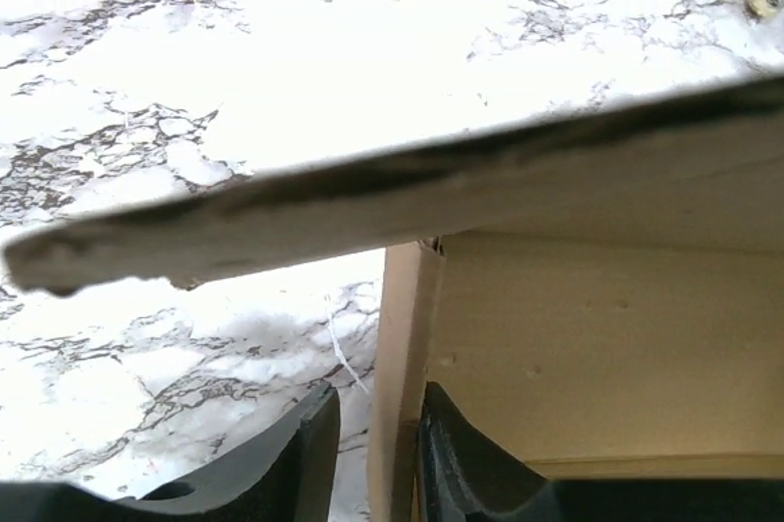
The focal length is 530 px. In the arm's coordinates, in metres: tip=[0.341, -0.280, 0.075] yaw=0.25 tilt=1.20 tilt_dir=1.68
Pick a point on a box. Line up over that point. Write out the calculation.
Box: at (633, 328)
Going straight down, the gripper lands at: (374, 393)
Offset right in the picture ~ 0.090 m
Offset up in the picture ~ 0.026 m
Picture right, in the arm's axes = (cos(yaw), sin(yaw)) = (cos(0.25), sin(0.25)) = (0.969, 0.247)
Picture up, in the arm's axes = (-sin(yaw), cos(yaw)) = (-0.247, 0.969)
Move = offset right * picture right + offset up * picture up = 0.090 * (0.969, 0.247) + 0.026 * (-0.247, 0.969) = (0.081, 0.047) m
Target = tip + move = (0.341, -0.280) + (0.081, 0.047) = (0.422, -0.233) m
Length of the move = sqrt(0.081**2 + 0.047**2) = 0.094 m
Lined up before moving (within 0.02 m)? 0.094 >= 0.02, so no
